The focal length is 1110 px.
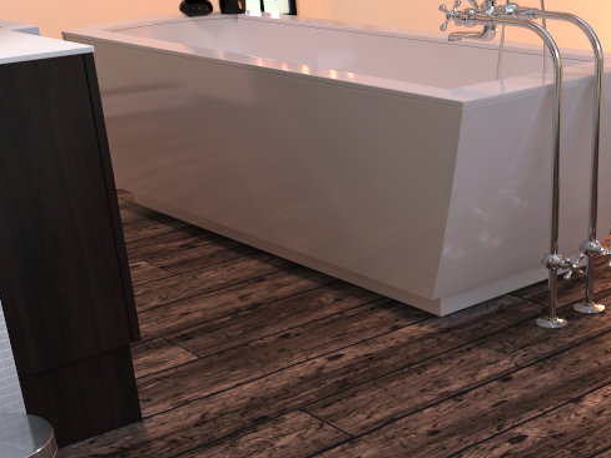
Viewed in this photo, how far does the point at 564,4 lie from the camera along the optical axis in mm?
5174

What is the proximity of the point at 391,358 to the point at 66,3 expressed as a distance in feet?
11.4

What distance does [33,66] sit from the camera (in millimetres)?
2251

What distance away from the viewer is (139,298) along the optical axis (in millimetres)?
3401

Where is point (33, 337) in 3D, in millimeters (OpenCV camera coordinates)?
(-566, 229, 2378)

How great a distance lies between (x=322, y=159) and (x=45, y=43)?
98cm

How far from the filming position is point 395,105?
2833 mm

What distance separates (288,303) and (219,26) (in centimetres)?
166

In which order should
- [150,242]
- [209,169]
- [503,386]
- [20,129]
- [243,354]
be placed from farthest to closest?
[150,242] > [209,169] > [243,354] > [503,386] > [20,129]

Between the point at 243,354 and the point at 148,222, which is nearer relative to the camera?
the point at 243,354

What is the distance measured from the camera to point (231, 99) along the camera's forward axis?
3449mm

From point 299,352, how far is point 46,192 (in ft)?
2.88

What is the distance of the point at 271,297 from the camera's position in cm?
334

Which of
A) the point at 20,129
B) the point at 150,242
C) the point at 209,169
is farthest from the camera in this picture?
the point at 150,242

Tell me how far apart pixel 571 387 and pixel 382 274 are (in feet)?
2.32

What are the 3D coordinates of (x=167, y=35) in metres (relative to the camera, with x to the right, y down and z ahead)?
(-0.53, -0.74, 4.48)

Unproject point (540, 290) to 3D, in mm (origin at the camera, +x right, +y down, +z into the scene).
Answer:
(696, 181, 3247)

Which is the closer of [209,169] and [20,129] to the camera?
[20,129]

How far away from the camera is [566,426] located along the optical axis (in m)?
2.42

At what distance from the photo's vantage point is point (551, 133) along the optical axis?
113 inches

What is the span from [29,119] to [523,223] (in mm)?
1371

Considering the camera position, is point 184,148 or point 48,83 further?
point 184,148

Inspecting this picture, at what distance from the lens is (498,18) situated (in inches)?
113
